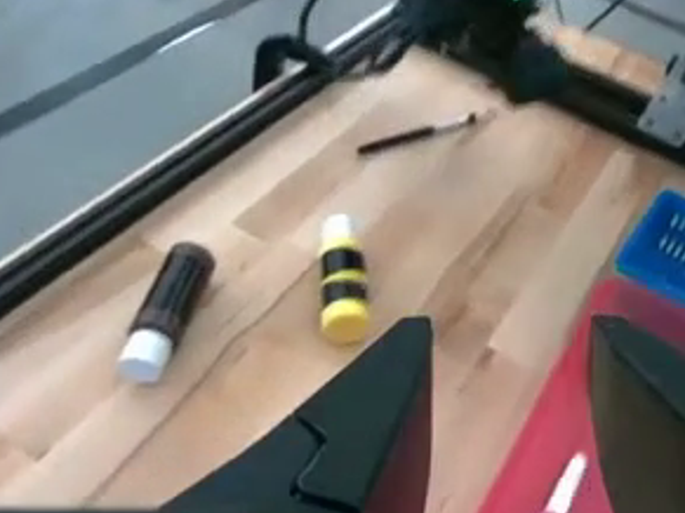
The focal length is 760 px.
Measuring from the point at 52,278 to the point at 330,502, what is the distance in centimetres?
53.4

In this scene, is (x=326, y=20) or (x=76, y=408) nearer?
(x=76, y=408)

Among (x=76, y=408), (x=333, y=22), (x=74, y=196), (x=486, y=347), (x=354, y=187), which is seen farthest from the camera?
(x=333, y=22)

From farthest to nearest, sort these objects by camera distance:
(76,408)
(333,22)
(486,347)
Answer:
(333,22) > (486,347) > (76,408)

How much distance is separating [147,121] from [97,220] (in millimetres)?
1570

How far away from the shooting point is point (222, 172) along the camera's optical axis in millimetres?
653

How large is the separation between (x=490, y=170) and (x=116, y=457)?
15.68 inches

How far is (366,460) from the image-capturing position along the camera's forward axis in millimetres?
67

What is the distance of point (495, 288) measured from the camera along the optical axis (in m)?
0.591

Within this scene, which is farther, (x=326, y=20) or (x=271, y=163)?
(x=326, y=20)

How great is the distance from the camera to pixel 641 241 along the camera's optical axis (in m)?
0.562

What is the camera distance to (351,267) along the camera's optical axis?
0.551 metres

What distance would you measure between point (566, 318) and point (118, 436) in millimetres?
323

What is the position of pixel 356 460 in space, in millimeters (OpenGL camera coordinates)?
(1, -17, -67)

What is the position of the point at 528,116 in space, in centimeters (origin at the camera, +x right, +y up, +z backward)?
(19.0, 14.3, -75.6)

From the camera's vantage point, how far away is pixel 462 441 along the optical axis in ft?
1.626

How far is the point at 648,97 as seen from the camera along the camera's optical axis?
77.3 centimetres

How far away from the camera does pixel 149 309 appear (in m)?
0.509

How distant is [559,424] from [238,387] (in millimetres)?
214

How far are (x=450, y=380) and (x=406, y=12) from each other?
11.33 inches

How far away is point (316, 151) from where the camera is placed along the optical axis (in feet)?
2.250

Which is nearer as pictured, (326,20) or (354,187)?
(354,187)

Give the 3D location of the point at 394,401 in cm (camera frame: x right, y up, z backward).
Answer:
(0.5, -1.5, -7.8)
